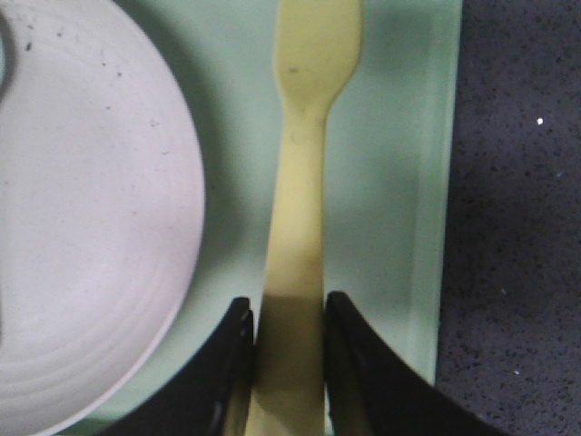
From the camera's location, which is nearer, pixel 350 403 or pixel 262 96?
pixel 350 403

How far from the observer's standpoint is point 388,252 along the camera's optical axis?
195 millimetres

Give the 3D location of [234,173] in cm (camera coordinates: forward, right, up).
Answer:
(19.7, -2.3, 1.5)

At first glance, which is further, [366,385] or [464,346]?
[464,346]

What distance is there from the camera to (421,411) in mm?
66

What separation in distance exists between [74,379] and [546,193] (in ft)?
0.697

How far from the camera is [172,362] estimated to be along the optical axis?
197 millimetres

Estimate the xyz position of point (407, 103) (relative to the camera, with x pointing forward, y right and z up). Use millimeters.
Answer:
(194, 52, 45)

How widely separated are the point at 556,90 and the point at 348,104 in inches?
3.56

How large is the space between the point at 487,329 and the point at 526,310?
1.9cm

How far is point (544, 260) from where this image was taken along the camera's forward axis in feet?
0.642

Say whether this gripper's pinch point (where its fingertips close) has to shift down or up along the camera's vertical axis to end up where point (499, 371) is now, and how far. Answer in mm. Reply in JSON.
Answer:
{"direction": "down", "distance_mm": 40}

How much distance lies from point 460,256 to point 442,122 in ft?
0.193

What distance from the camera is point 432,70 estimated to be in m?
0.192

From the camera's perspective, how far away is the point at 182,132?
0.571 ft

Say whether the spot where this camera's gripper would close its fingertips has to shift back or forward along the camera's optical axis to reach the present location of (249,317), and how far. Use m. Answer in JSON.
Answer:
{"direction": "back", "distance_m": 0.018}

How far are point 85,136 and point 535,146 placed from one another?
19.5cm

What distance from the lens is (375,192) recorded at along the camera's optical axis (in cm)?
19.5

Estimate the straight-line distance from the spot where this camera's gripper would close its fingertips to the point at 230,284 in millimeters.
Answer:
85

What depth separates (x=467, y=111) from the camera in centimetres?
19.7

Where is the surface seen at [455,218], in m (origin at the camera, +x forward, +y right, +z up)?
(0.196, 0.073, -0.005)

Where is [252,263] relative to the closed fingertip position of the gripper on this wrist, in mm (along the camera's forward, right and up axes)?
(80, -18, 7)

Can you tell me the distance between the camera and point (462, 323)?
197 millimetres

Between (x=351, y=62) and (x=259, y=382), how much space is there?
0.083m
